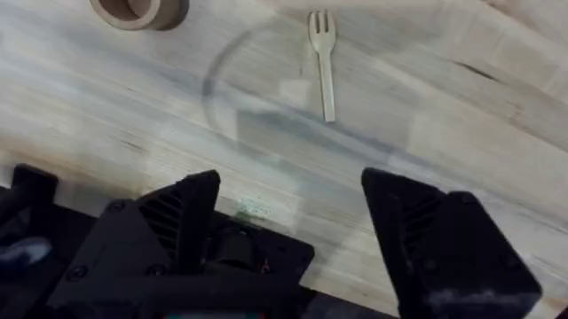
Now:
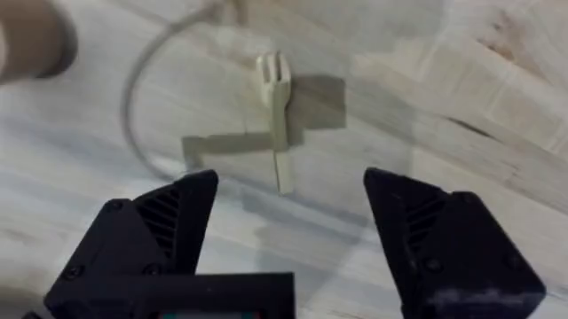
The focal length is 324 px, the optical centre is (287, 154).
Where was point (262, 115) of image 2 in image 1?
[313, 59]
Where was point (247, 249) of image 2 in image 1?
[297, 169]
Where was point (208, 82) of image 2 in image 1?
[275, 33]
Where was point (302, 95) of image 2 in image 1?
[343, 43]
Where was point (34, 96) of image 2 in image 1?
[158, 43]
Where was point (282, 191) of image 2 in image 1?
[327, 120]
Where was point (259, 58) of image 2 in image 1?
[312, 14]
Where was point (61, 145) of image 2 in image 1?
[172, 80]
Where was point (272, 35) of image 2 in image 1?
out of view
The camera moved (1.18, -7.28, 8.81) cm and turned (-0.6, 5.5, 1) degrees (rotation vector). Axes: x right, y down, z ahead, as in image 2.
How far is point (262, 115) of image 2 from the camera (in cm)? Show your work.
Same point in image 1: (313, 59)
Lens distortion: small
Corrected for the turn = (313, 59) rotated by (0.6, -5.5, -1) degrees = (280, 55)
Shift in y = 55 - 115 = -60 px
Pixels from centre = 55 - 154 = -99 px
Depth = (focal length · move down - pixels from centre · move ahead) / shift = (324 · (-7.28) - (-99) · 8.81) / (-60) = (-2358.72 - (-872.19)) / (-60) = -1486.53 / (-60) = 24.8 cm
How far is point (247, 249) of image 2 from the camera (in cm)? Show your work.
Same point in image 1: (297, 169)
Lens distortion: small
Corrected for the turn = (297, 169) rotated by (0.6, -5.5, -1) degrees = (266, 166)
Shift in y = 166 - 249 = -83 px
Pixels from centre = 166 - 154 = 12 px
Depth = (focal length · move down - pixels from centre · move ahead) / shift = (324 · (-7.28) - 12 · 8.81) / (-83) = (-2358.72 - 105.72) / (-83) = -2464.44 / (-83) = 29.7 cm
